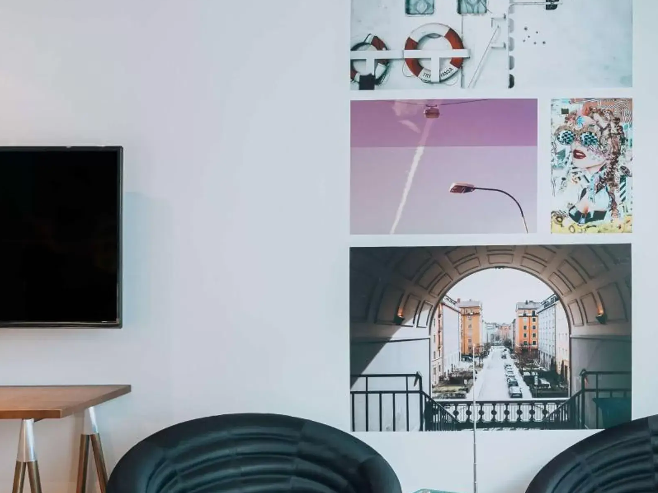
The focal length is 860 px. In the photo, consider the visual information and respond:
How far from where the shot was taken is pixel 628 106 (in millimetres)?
3616

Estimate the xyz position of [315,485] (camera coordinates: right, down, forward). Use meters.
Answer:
(-0.05, 0.96, 3.44)

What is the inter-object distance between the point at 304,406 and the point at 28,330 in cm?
125

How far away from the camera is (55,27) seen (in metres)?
3.92

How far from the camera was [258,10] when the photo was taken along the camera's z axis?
12.5ft

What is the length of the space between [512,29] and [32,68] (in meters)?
2.10

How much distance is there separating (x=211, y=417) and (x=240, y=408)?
0.95ft

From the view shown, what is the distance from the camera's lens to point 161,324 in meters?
3.84

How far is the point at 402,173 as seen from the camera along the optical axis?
372 cm

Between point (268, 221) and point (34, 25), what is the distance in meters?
1.33

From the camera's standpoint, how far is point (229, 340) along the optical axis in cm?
380

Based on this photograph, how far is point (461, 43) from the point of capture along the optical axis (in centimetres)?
371

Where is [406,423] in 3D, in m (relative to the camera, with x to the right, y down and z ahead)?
(0.34, 0.77, 3.72)

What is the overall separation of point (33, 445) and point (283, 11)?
2051 millimetres

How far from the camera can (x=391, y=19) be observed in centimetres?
375

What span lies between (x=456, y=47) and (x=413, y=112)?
34 centimetres

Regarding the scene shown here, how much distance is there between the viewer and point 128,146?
3.87m

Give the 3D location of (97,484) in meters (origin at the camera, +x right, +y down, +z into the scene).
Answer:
(-1.01, 1.04, 3.85)
